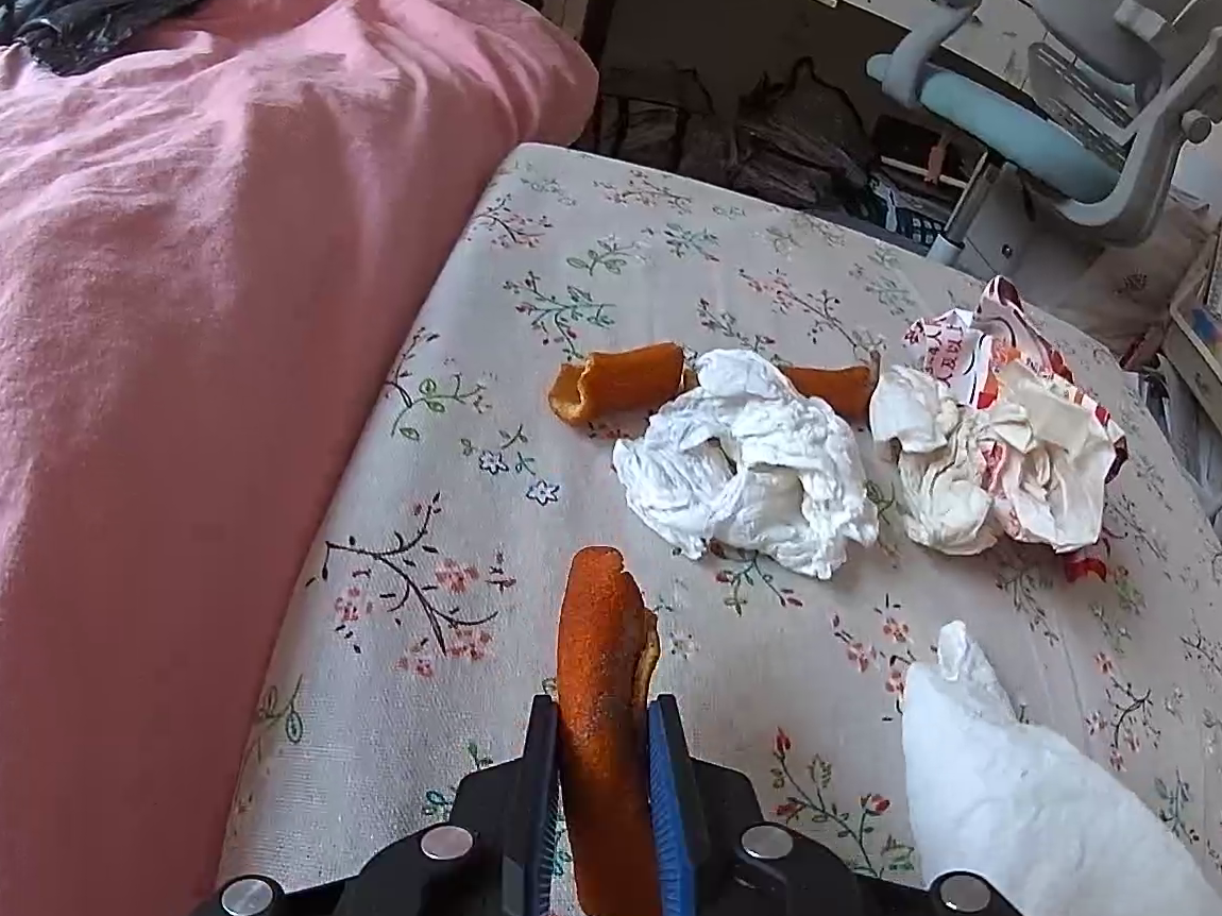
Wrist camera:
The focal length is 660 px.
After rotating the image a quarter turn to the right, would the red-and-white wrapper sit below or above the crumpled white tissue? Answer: below
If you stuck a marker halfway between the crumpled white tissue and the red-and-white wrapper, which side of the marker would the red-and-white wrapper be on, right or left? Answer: right
